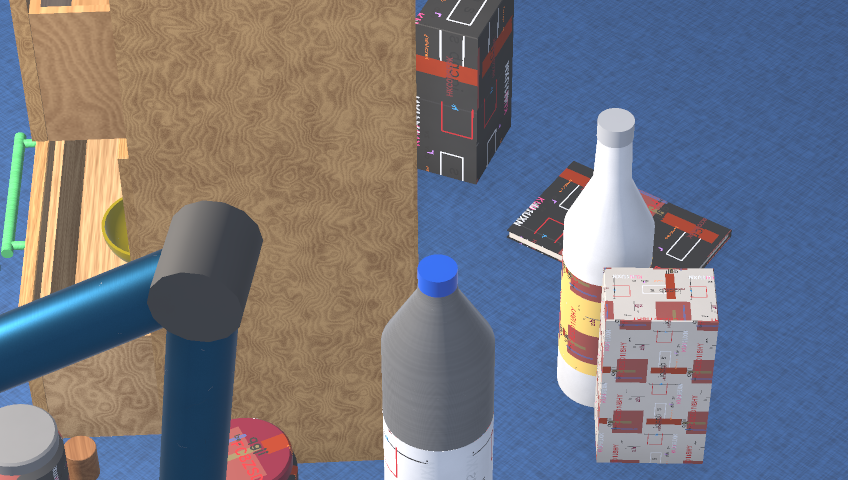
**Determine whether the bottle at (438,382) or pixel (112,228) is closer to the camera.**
bottle at (438,382)

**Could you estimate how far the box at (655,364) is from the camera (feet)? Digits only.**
6.3

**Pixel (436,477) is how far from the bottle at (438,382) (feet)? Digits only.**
0.4

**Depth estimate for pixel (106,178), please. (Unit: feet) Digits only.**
7.4

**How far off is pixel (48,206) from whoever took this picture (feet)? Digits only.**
6.7

